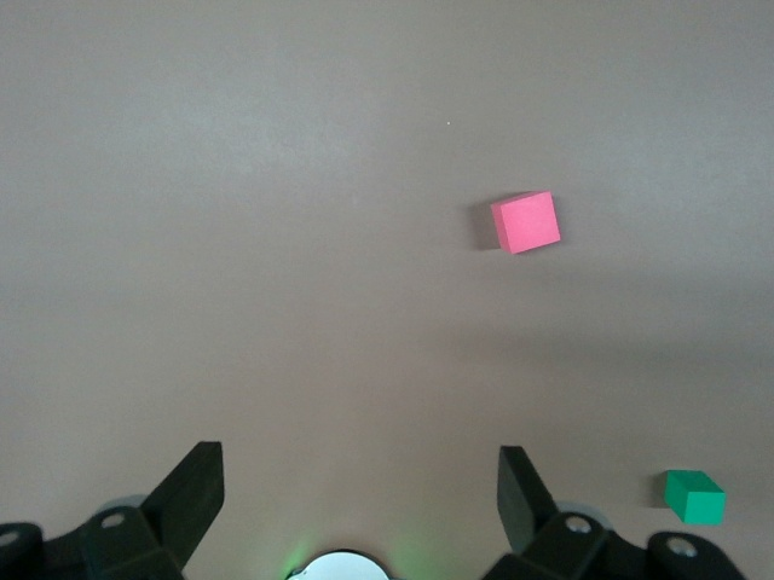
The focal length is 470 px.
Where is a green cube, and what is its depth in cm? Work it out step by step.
Pixel: (693, 497)
Endpoints: (694, 470), (694, 525)
Apparent span = 525 - 470 = 55 px
Actual span ≈ 7.2 cm
Distance from the camera = focal length * actual span / apparent span = 470 * 7.2 / 55 = 61.5 cm
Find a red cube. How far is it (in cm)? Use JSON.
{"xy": [526, 222], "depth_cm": 54.7}
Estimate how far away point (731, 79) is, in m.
0.558
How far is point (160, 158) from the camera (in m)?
0.601
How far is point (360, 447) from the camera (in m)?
0.680
